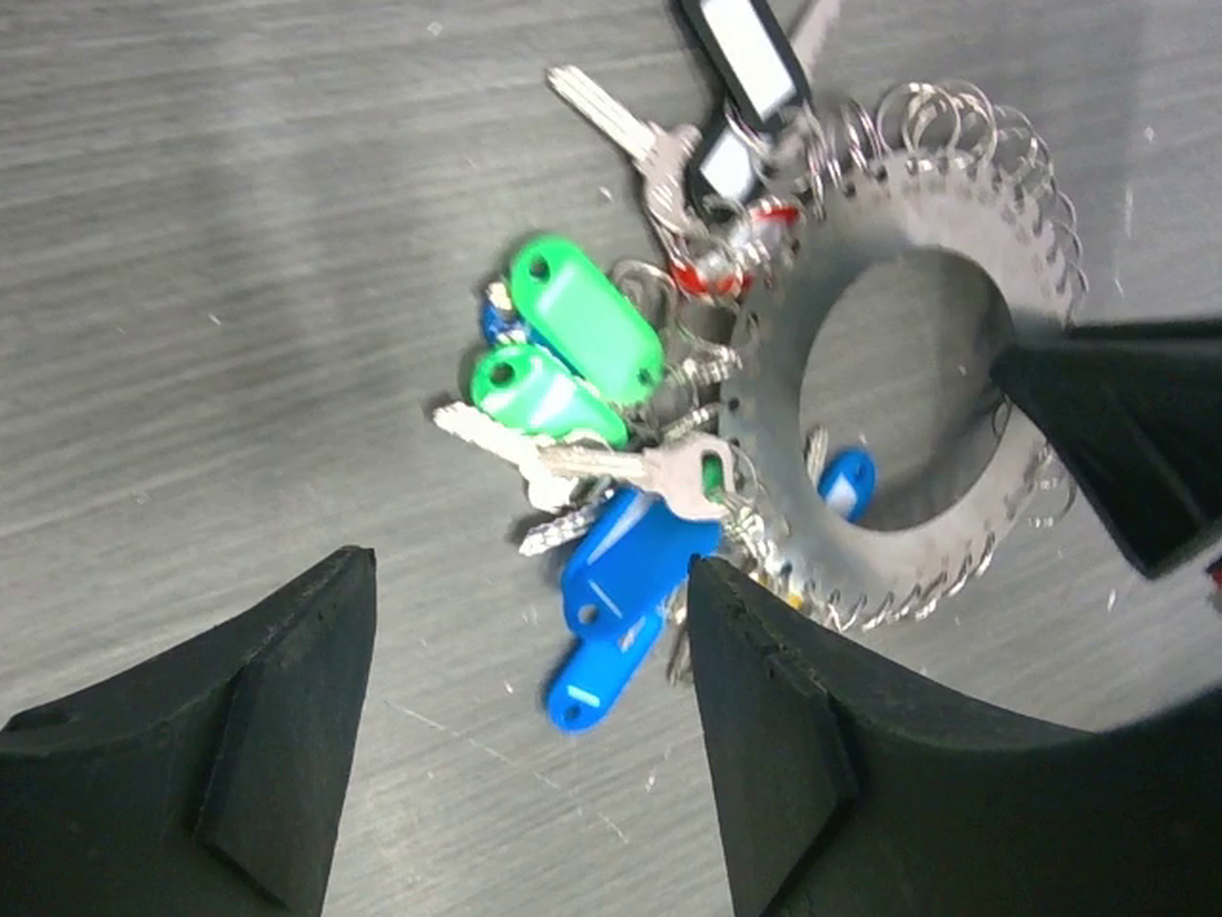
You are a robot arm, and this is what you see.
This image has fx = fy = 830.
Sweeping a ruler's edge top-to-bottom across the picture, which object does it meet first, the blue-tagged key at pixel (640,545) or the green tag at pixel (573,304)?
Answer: The green tag.
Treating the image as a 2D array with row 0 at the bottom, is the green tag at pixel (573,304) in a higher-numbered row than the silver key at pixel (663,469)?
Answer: Yes.
